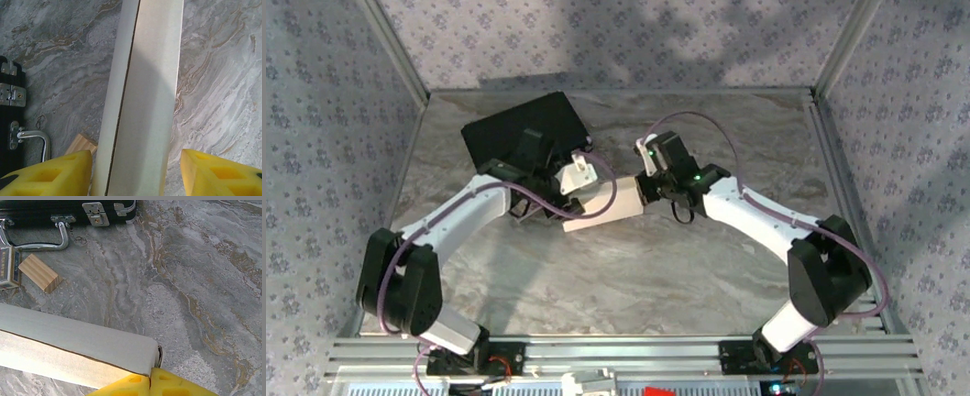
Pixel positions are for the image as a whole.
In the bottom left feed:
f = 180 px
### What's the minimum gripper opening that fits around the wooden block @ 40,273? [metres] Round it.
0.03 meters.

### Compute the depth of the wooden block @ 40,273 in camera coordinates. [metres] Round it.
0.25 meters.

### wondering how long the wooden block @ 40,273 is
[metres] Round it.
0.06 meters.

